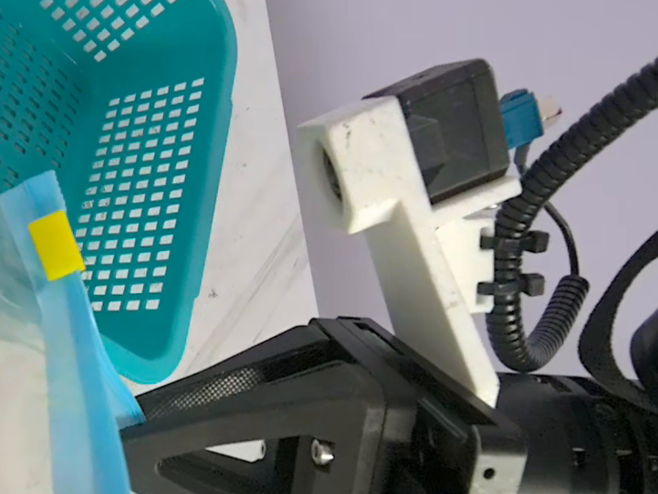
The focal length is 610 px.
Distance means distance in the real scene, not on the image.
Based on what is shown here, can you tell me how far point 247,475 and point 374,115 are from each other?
0.11 m

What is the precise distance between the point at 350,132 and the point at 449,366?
2.79 inches

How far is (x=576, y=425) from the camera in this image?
0.22 metres

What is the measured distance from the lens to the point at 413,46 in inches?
28.89

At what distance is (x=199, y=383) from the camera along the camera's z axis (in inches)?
8.00

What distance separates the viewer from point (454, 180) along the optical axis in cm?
17.9

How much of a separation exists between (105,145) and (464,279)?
1.053 ft

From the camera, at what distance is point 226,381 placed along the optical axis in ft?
0.67

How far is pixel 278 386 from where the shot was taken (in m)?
0.19

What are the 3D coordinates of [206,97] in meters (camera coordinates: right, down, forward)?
(-0.083, -0.094, 0.424)

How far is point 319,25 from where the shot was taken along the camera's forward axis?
2.527 feet

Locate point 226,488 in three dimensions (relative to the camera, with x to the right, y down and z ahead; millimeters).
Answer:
(-31, 71, 191)

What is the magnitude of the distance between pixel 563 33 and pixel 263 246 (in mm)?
317

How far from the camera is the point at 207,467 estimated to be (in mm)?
196

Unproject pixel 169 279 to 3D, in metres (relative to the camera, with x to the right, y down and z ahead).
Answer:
(-0.093, 0.017, 0.359)

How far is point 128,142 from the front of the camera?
0.42 metres
